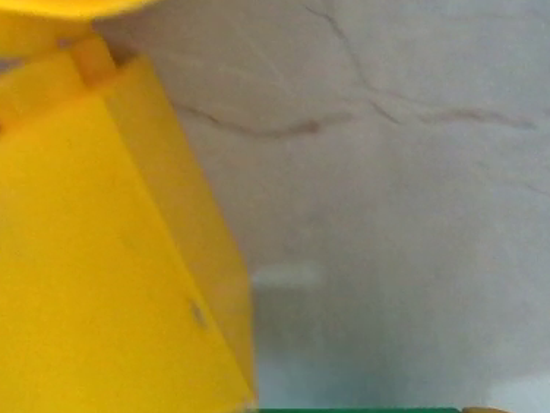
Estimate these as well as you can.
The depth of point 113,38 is 7.8 cm.
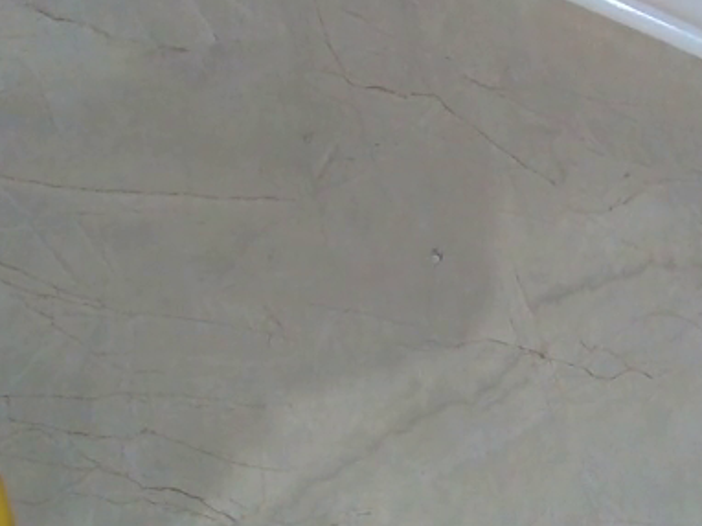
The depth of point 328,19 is 25.4 cm.
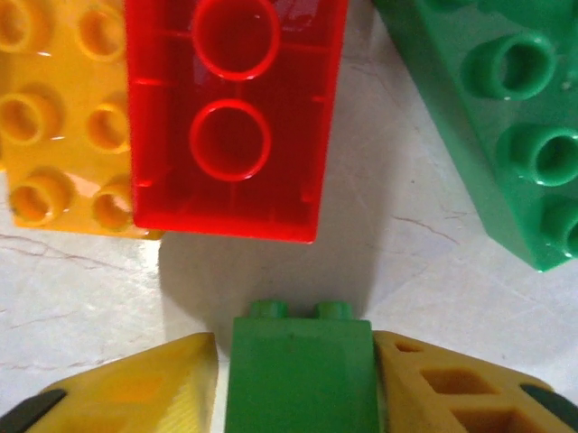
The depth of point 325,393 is 7.4 cm.
